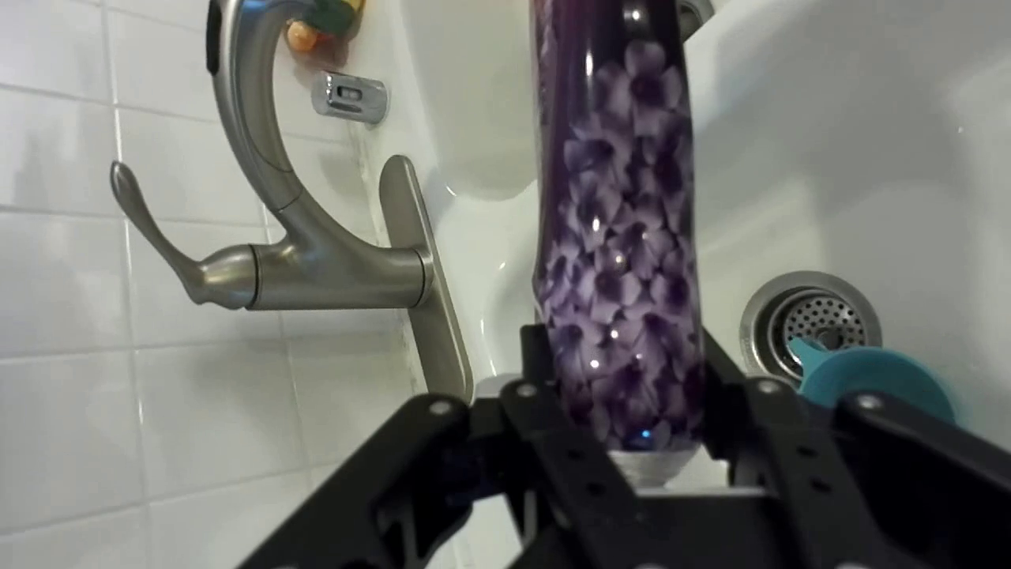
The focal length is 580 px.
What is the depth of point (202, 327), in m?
0.459
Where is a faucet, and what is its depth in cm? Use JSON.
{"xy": [339, 276], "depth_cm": 45.9}
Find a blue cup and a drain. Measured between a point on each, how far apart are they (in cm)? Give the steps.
Blue cup: pixel (877, 376), depth ~ 39.9 cm
Drain: pixel (814, 317), depth ~ 44.8 cm
Difference in the image plane ~ 4.2 cm
Depth difference = 44.8 - 39.9 = 4.9 cm
Distance = sqrt(difference in the image plane**2 + depth difference**2) = sqrt(4.2**2 + 4.9**2) = 6.5 cm
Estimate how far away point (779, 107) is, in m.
0.423
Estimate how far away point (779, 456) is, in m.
0.095
